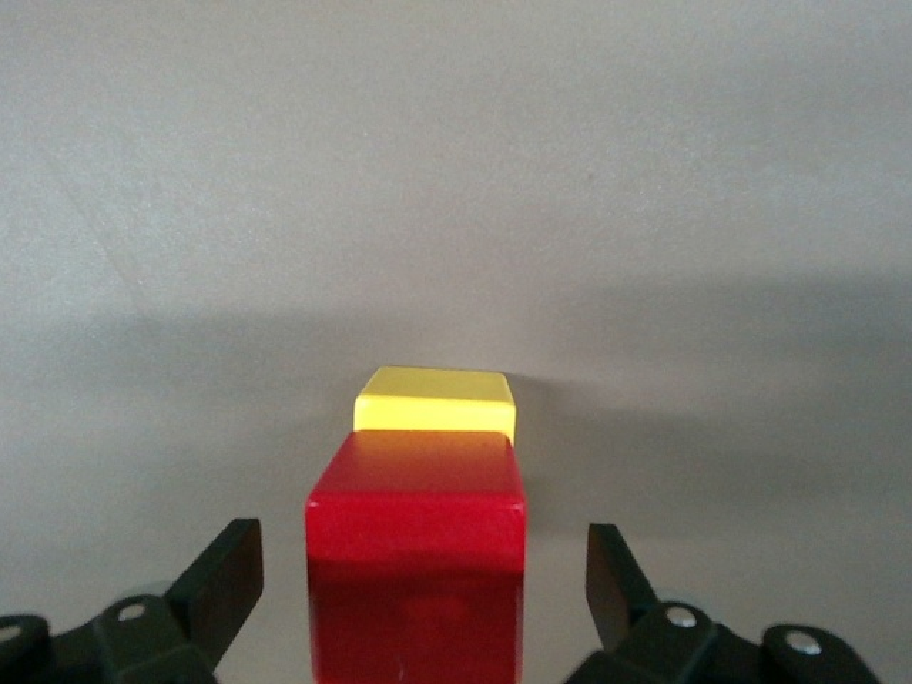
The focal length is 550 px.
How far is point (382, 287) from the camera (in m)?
0.22
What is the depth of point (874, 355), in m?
0.22
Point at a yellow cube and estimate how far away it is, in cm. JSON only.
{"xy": [403, 398], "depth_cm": 17.4}
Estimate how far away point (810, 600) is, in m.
0.23
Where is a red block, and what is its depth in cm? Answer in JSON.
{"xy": [416, 513], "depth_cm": 12.8}
